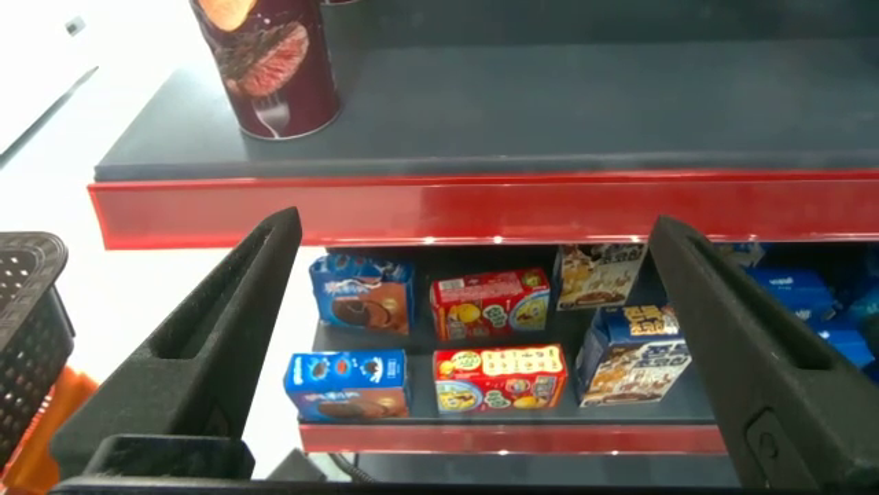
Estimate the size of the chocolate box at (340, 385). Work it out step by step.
Actual size: about 12.5 cm
Endpoints: (286, 387), (405, 384)
Size in pixels = sqrt((405 - 286)^2 + (387 - 384)^2) = 119 px
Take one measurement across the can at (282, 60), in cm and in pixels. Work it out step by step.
Actual size: about 5.8 cm
Endpoints: (219, 73), (327, 51)
Size in pixels = sqrt((327 - 219)^2 + (73 - 51)^2) = 110 px
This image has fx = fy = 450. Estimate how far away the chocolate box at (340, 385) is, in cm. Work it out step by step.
Depth = focal length * actual size / size in pixels = 450 * 12.5 / 119 = 47.3 cm
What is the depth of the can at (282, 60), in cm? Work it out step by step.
Depth = focal length * actual size / size in pixels = 450 * 5.8 / 110 = 23.7 cm
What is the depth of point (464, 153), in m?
0.243
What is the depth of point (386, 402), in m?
0.493
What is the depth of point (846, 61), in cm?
31.2
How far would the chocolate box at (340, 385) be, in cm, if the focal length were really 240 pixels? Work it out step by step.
Depth = focal length * actual size / size in pixels = 240 * 12.5 / 119 = 25.2 cm
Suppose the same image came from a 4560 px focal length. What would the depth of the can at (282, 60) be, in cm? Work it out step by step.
Depth = focal length * actual size / size in pixels = 4560 * 5.8 / 110 = 240.4 cm
